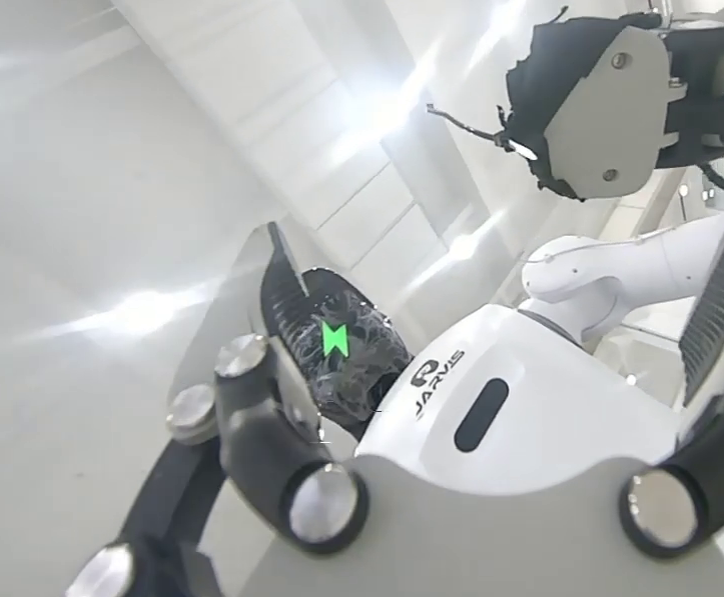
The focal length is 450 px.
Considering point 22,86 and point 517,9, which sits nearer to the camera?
point 22,86

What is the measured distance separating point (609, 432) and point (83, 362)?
168.79 inches

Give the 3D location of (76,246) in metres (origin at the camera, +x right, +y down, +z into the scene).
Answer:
(-2.107, -0.509, 4.335)

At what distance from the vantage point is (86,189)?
4207mm

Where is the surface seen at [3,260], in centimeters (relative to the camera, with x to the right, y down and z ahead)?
(-242.3, -38.7, 414.6)

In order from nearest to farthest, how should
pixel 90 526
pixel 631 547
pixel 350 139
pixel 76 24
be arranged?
pixel 631 547 < pixel 76 24 < pixel 90 526 < pixel 350 139

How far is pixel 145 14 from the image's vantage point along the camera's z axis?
3.850 metres

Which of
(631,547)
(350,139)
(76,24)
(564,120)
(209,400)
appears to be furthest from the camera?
(350,139)

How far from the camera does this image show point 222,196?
4.540 meters

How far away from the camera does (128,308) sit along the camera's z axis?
182.79 inches

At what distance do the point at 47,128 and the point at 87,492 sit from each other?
263.9 cm

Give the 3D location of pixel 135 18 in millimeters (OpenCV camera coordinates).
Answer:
(-1764, -2271, 3844)

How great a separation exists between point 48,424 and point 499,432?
4245 millimetres

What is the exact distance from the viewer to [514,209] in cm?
571.1

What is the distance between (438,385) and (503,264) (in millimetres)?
5821

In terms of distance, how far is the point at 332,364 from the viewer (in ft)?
2.115

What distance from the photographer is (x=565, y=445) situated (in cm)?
37.9

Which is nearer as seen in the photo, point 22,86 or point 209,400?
point 209,400

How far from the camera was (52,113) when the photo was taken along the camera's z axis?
12.979 ft

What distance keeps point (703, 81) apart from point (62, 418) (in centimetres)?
454.2

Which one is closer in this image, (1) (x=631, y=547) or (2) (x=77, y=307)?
(1) (x=631, y=547)

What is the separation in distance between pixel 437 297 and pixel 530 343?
17.569 feet

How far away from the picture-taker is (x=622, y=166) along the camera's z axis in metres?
0.124
